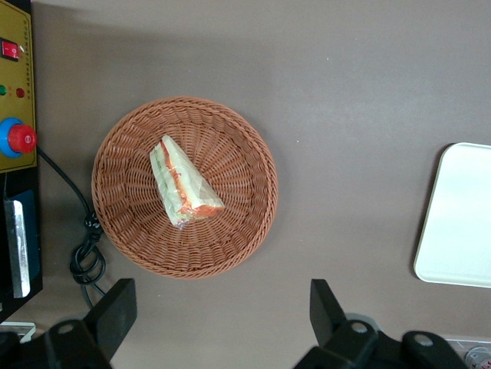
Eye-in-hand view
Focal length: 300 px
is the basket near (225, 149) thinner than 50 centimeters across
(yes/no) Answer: yes
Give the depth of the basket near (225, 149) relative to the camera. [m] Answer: 0.495
